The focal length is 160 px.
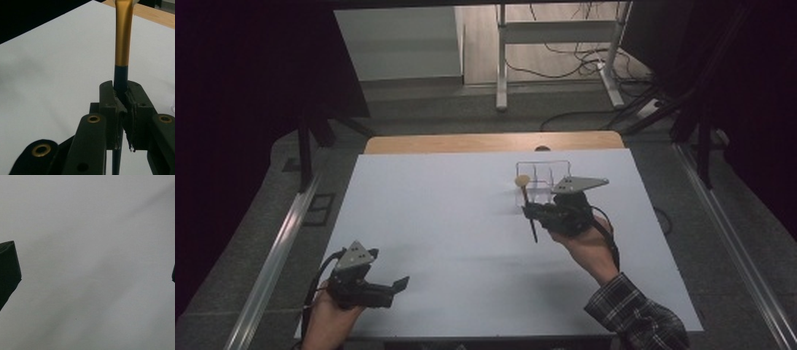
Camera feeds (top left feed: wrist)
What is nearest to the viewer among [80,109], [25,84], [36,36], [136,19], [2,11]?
[80,109]

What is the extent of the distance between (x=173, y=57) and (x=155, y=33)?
0.10 meters

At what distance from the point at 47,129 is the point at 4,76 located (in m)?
0.19

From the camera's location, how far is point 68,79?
33.1cm

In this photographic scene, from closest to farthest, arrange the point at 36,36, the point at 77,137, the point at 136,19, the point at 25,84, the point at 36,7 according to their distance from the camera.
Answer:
the point at 77,137, the point at 25,84, the point at 136,19, the point at 36,36, the point at 36,7

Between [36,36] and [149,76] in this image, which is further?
[36,36]

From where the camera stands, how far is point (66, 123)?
0.26 metres

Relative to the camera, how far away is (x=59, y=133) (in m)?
0.26

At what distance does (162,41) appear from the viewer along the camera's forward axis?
34.3 centimetres

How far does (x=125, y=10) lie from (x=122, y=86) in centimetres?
4.0

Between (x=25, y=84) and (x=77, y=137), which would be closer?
(x=77, y=137)

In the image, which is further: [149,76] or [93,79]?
[93,79]

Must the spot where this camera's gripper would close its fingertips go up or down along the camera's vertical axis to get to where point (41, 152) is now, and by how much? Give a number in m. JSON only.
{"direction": "down", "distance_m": 0.017}

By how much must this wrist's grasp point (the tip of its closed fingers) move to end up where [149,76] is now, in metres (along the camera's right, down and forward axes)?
(0.096, -0.028, 0.177)

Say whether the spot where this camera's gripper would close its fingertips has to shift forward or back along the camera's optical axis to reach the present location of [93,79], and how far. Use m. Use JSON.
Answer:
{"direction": "forward", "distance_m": 0.204}

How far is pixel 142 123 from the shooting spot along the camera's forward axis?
7.4 centimetres

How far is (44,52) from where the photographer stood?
1.349ft

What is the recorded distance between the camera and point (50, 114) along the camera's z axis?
284 mm

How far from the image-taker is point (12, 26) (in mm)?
699

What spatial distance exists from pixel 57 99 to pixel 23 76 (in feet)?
0.38

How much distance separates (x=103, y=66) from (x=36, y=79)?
0.15 meters

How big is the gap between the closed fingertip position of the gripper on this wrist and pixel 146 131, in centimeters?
4.0

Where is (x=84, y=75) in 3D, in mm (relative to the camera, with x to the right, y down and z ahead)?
(-4, -25, 327)

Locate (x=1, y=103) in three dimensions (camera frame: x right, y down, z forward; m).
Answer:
(-0.166, 0.031, 0.328)

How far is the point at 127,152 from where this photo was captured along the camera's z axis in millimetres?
211

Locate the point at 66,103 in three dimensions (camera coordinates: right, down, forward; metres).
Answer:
(-0.036, 0.028, 0.291)

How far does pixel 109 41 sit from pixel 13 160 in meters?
0.31
